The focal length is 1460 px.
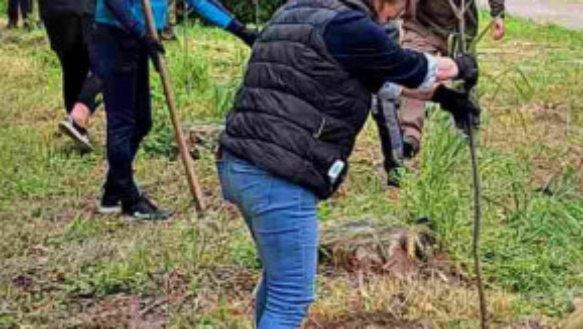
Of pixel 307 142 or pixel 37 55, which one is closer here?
pixel 307 142

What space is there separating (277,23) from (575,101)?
7.27m

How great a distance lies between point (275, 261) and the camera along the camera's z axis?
176 inches

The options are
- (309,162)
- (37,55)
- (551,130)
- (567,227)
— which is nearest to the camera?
(309,162)

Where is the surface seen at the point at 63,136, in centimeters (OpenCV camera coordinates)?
(-156, -19, 996)

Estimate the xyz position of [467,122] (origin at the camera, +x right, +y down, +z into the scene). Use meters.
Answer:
(0.55, -0.13, 4.58)

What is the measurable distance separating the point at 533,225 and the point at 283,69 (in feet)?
9.37

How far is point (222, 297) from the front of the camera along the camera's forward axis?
6109 mm

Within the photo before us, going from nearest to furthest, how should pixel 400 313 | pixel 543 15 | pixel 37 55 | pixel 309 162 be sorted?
pixel 309 162, pixel 400 313, pixel 37 55, pixel 543 15

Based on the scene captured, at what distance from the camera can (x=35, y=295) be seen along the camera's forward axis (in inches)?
249

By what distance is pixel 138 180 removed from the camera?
877 centimetres

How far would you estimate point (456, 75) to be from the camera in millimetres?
4433

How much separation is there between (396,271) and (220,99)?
4.14 meters

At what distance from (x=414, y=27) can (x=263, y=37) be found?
450 centimetres

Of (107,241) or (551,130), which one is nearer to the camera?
(107,241)

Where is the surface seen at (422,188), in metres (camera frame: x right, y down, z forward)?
(0.62, 0.12, 7.01)

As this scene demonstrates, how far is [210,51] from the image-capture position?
578 inches

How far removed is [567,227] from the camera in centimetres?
690

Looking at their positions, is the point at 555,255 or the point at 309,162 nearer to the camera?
the point at 309,162

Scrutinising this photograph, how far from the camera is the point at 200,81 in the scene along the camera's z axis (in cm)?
1176

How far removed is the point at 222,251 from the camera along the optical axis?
6724 millimetres

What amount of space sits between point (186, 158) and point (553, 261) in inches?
75.3

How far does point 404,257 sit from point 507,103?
5.11 m
